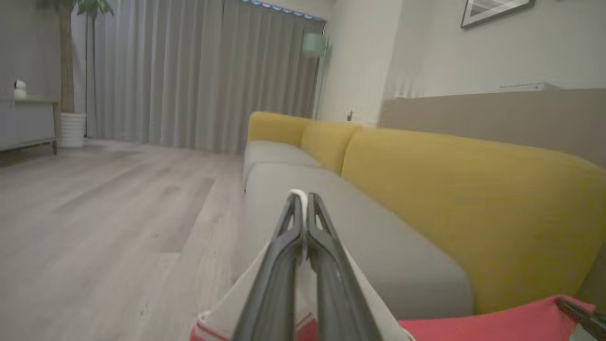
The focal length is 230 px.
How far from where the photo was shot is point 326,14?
3.24 meters

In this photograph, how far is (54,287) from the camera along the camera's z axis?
0.71 meters

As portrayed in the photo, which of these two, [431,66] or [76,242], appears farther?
[431,66]

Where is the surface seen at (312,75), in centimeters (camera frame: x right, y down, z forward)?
(14.3, -160.4, 349.1)

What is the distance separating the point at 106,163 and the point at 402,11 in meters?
2.75

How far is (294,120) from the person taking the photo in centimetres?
266.0

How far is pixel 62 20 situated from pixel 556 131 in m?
3.79

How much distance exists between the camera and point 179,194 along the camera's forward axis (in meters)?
1.64

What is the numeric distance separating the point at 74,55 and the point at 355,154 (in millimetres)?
3495

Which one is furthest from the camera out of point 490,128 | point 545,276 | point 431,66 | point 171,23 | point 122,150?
point 171,23

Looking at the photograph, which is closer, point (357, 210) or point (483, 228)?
point (483, 228)

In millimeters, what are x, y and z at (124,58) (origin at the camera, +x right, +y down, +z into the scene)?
(-2291, -1573, 2879)

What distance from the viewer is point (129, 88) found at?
2.98 meters

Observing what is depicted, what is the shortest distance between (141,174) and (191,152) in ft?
4.17

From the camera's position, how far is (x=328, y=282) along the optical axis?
2.54 inches

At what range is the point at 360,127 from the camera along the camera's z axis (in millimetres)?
1554

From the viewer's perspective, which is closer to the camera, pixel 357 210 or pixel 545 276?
pixel 545 276

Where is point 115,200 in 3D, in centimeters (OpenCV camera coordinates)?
(-114.8, 12.0, 138.6)

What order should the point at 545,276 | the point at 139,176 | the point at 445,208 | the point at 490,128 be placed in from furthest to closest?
1. the point at 139,176
2. the point at 490,128
3. the point at 445,208
4. the point at 545,276

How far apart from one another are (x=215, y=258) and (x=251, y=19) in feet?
10.87

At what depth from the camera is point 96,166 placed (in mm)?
1920

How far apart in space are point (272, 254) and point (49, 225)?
1532mm

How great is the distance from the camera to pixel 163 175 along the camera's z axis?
199.2 centimetres
